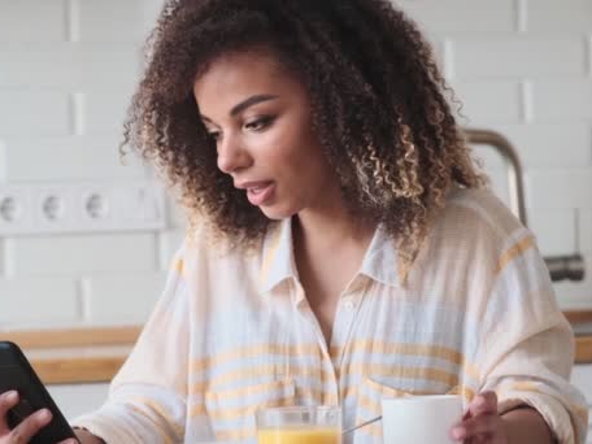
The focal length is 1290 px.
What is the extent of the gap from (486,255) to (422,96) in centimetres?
23

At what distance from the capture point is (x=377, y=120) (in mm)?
1698

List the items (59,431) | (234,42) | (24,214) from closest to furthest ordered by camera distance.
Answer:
(59,431), (234,42), (24,214)

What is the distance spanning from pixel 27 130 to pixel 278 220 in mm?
987

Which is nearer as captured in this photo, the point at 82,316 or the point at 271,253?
the point at 271,253

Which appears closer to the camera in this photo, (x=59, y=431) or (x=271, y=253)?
(x=59, y=431)

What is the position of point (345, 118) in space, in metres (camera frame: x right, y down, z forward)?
(0.06, -0.13, 1.67)

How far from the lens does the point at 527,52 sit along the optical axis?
2715 mm

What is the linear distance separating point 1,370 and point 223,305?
1.59 feet

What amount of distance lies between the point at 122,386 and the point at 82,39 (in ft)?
3.66

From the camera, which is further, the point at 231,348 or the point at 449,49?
the point at 449,49

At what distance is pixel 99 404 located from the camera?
84.5 inches

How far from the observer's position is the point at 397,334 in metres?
1.69

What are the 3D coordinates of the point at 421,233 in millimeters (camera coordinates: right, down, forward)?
(167, 15, 1719)

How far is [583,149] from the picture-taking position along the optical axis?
2706 mm

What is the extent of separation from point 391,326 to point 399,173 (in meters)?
0.20

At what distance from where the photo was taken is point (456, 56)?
270 cm

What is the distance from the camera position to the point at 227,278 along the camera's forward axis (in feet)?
5.89

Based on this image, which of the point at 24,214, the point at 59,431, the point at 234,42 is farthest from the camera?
the point at 24,214

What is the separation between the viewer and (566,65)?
2713 millimetres

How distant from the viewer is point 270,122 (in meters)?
1.65

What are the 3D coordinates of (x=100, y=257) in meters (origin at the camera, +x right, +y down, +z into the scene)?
(-0.40, 0.07, 2.65)

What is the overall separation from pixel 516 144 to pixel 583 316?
0.38m
